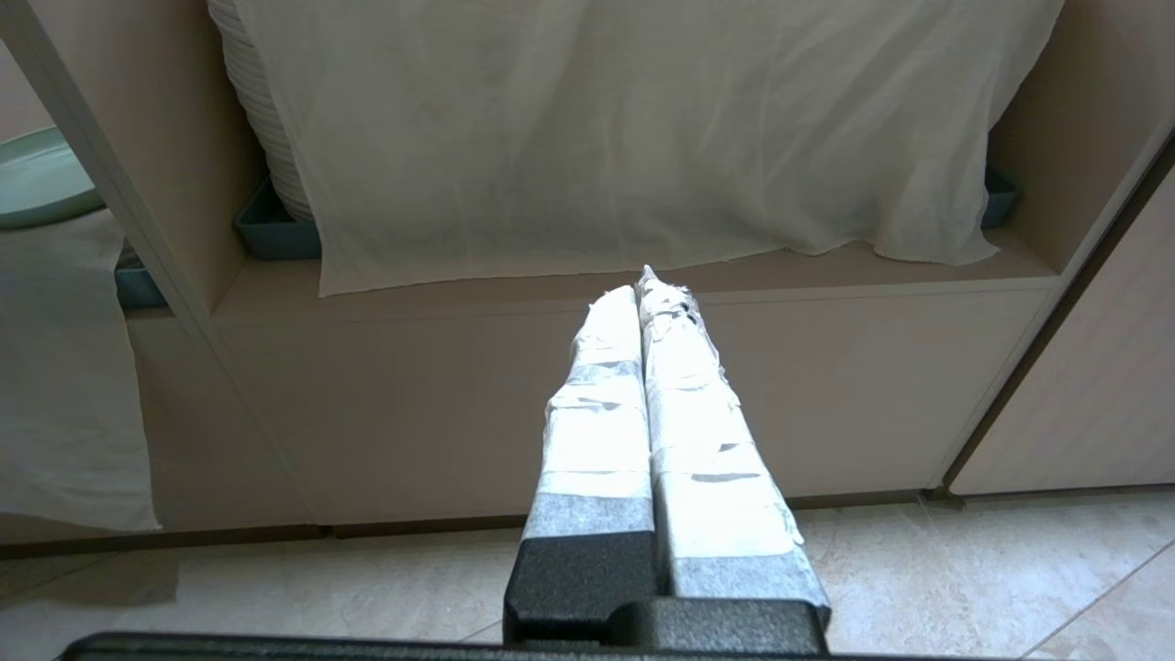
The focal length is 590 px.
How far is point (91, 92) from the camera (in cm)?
40.5
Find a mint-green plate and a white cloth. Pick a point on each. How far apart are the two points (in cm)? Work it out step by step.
Mint-green plate: pixel (47, 186), depth ~ 54.6 cm
White cloth: pixel (536, 136), depth ~ 52.0 cm
Offset in the image plane ~ 46.3 cm
Depth offset = 54.6 - 52.0 = 2.6 cm
Total distance = sqrt(offset in the image plane**2 + depth offset**2) = sqrt(46.3**2 + 2.6**2) = 46.4 cm
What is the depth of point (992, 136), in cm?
60.4
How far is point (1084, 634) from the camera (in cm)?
66.2
